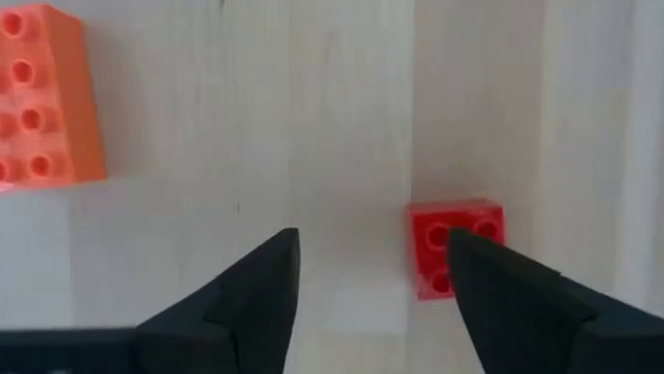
Tell me the distance between the camera and the point at (533, 172). Tell me briefly.
Close to 14.9 cm.

Could you estimate how far the small square red brick at pixel (432, 258) is from the camera? Tell me briefly.
Estimated at 12.7 cm.

Estimate the distance that separates the oblong orange brick at pixel (28, 95) and the small square red brick at pixel (432, 258). Tell me briefly.
~15.2 cm

Say how far the point at (272, 362) is from the point at (376, 10). Tell me briefly.
Roughly 12.5 cm in a straight line.

Quick sanity check: the point at (511, 251) more than 20 cm out from the camera?
no

Is it the case that the oblong orange brick at pixel (28, 95) lies farther from the camera than the point at (272, 362)?
yes

